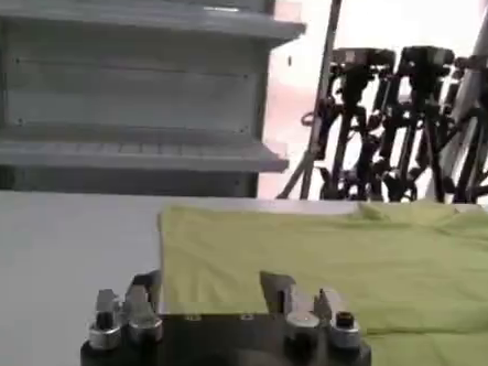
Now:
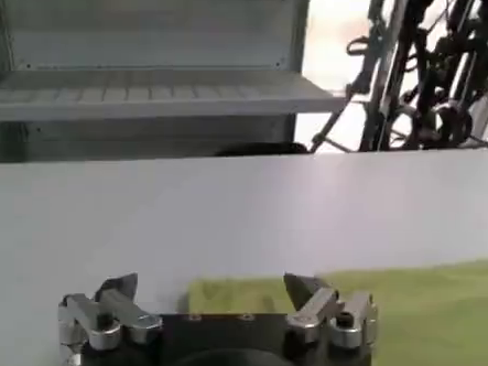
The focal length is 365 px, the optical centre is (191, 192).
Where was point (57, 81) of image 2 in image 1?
[43, 134]
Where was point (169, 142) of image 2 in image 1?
[141, 194]
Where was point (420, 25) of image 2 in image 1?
[359, 104]
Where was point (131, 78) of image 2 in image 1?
[108, 135]
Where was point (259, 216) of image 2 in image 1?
[144, 234]
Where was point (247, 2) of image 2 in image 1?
[214, 78]
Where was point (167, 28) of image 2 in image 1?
[145, 95]
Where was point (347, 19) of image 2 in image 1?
[303, 95]
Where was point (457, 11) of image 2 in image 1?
[381, 95]
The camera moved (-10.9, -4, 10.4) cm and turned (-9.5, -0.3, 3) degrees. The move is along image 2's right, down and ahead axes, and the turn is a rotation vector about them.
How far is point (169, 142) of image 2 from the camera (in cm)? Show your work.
Match in image 1: (141, 194)
Lens distortion: small
Without the rotation = (141, 194) rotated by (9.5, 0.3, -3) degrees = (141, 136)
Disparity in x = 141 - 169 = -28 px
Pixels from centre = 141 - 191 = -50 px
Depth = (focal length * move right - pixels from centre * move ahead) / disparity = (365 * (-10.9) - (-50) * 10.4) / (-28) = (-3978.5 - (-520)) / (-28) = -3458.5 / (-28) = 123.5 cm
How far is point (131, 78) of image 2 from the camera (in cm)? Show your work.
Match in image 1: (108, 135)
Lens distortion: small
Without the rotation = (108, 135) rotated by (9.5, 0.3, -3) degrees = (102, 76)
Disparity in x = 102 - 131 = -29 px
Pixels from centre = 102 - 191 = -89 px
Depth = (focal length * move right - pixels from centre * move ahead) / disparity = (365 * (-10.9) - (-89) * 10.4) / (-29) = (-3978.5 - (-925.6)) / (-29) = -3052.9 / (-29) = 105.3 cm
